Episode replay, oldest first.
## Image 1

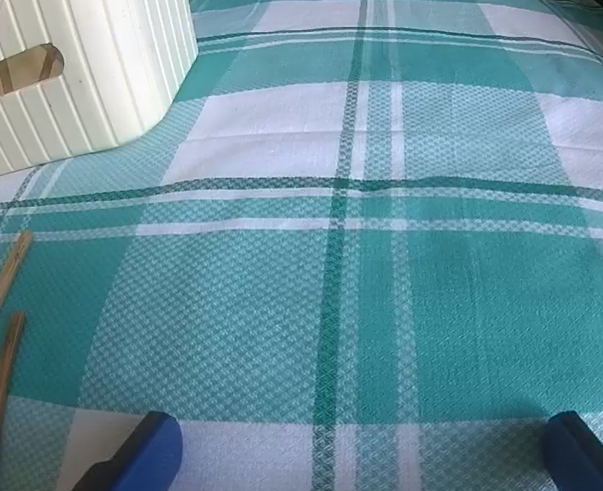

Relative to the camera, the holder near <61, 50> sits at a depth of 166 mm.
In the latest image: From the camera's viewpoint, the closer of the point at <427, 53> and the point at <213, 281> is the point at <213, 281>.
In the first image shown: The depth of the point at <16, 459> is 108 mm.
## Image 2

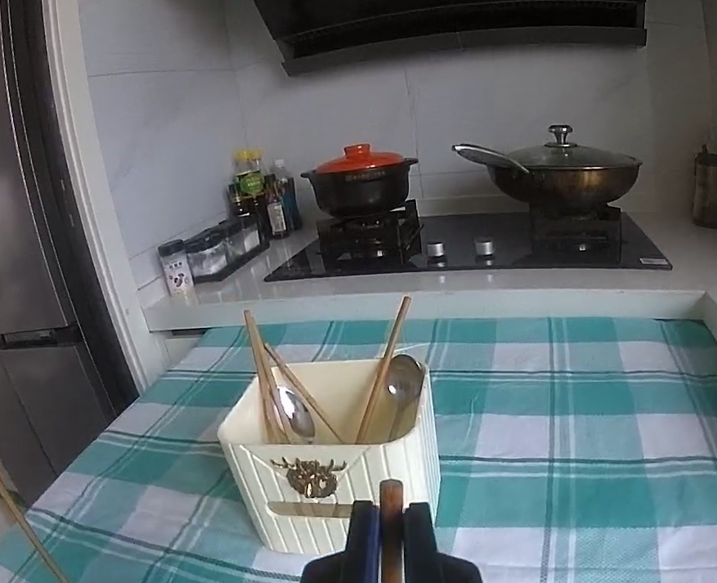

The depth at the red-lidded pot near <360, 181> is 1009 mm.
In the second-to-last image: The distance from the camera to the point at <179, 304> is 141 mm.
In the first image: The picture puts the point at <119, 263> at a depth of 157 mm.
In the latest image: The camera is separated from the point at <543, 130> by 1171 mm.
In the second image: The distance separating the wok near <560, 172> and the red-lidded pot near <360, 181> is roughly 394 mm.
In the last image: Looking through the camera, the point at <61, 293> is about 966 mm away.
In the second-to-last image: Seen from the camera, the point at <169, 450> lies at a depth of 100 mm.
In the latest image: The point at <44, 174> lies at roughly 850 mm from the camera.
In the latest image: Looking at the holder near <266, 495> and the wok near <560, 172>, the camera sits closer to the holder.
